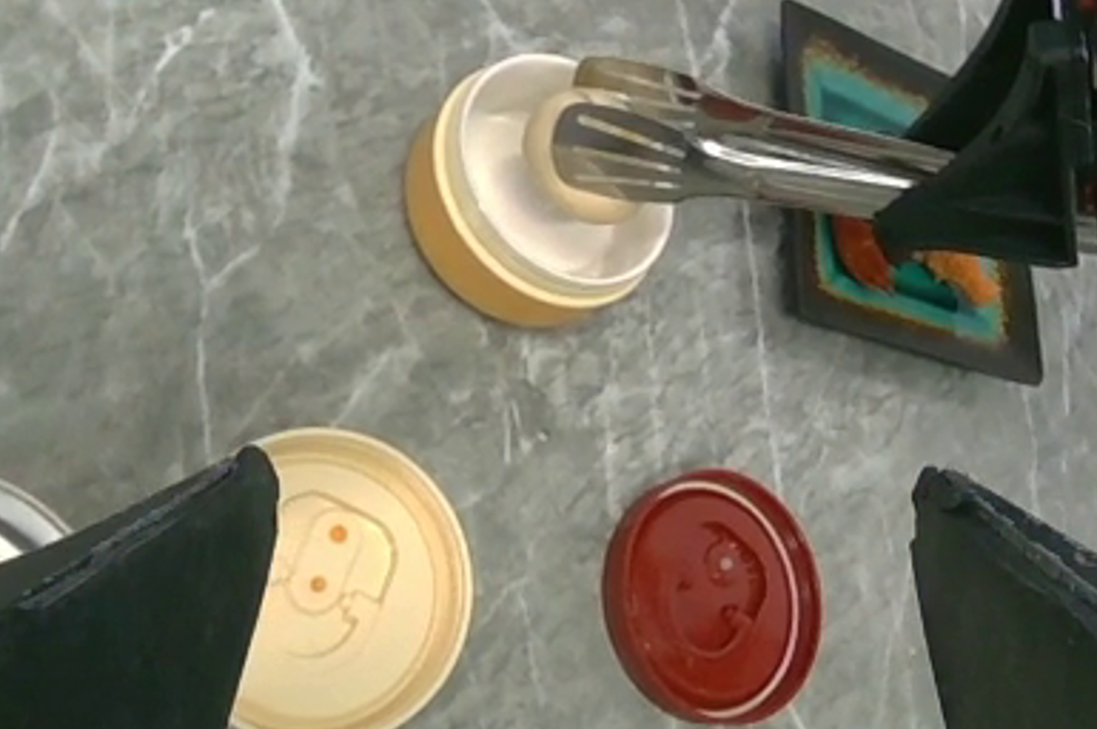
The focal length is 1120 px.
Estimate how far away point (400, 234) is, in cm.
49.2
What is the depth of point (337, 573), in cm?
42.5
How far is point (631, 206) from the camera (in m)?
0.484
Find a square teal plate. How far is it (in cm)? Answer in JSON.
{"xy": [844, 78], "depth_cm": 68.8}
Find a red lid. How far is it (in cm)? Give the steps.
Location: (710, 590)
Opposite edges: (712, 471), (712, 721)
Size in pixels = 721 - 471 = 250 px
Physical size ≈ 11.5 cm
Distance from the camera = focal length * physical size / size in pixels = 1120 * 11.5 / 250 = 51.5 cm
